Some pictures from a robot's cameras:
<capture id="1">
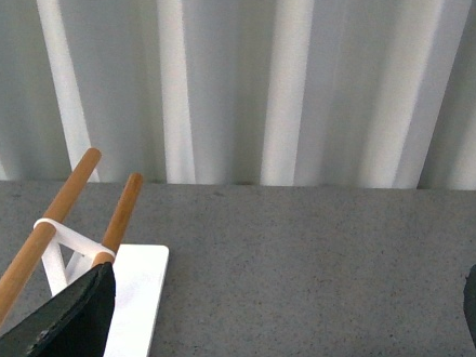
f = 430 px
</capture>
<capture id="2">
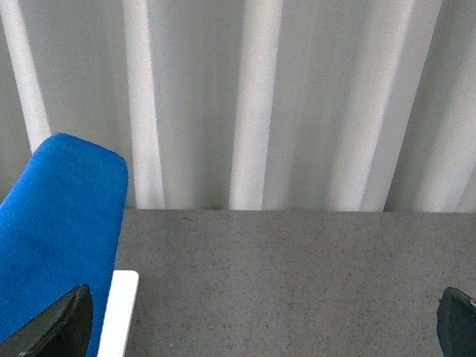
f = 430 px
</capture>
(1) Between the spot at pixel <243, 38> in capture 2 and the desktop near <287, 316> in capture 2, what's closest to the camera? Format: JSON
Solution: {"value": "desktop near <287, 316> in capture 2"}
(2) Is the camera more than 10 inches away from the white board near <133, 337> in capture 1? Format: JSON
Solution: {"value": true}
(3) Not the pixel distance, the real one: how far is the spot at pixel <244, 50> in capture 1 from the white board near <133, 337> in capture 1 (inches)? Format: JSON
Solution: {"value_in": 15.1}
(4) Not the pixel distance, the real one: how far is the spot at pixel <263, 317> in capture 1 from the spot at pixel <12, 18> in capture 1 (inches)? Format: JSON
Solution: {"value_in": 19.2}
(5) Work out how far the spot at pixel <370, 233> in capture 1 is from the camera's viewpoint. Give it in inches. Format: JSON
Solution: {"value_in": 22.3}
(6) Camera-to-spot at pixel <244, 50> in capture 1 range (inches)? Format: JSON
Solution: {"value_in": 23.0}
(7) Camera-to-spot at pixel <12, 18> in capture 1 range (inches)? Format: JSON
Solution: {"value_in": 22.2}
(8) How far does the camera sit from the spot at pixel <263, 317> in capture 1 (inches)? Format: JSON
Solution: {"value_in": 17.1}
